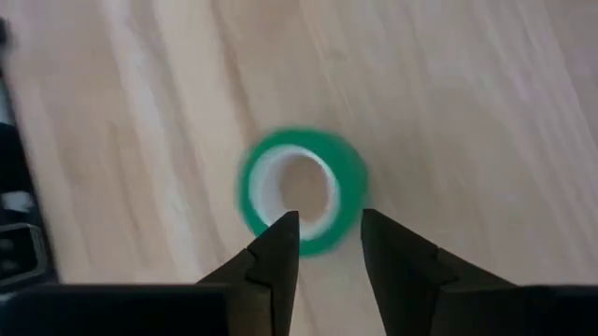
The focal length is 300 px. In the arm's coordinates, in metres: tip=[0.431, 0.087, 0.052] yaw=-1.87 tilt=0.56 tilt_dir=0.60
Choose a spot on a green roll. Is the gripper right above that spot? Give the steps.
Green roll: at (301, 192)
Where the gripper would land: (351, 210)
Error right in the picture ≈ -0.037 m
Error up in the picture ≈ 0.003 m
Picture right, in the arm's axes = (cos(yaw), sin(yaw)) = (cos(-1.87), sin(-1.87)) = (-0.295, -0.956)
Picture up, in the arm's axes = (-sin(yaw), cos(yaw)) = (0.956, -0.295)
Move = error right × picture right + error up × picture up = -0.037 × (-0.295, -0.956) + 0.003 × (0.956, -0.295) = (0.014, 0.034) m
New position = tip + move = (0.431, 0.087) + (0.014, 0.034) = (0.445, 0.121) m
Distance to move = √(0.014² + 0.034²) = 0.037 m
Lined up (within 0.02 m)? 0.037 ≥ 0.02, so no
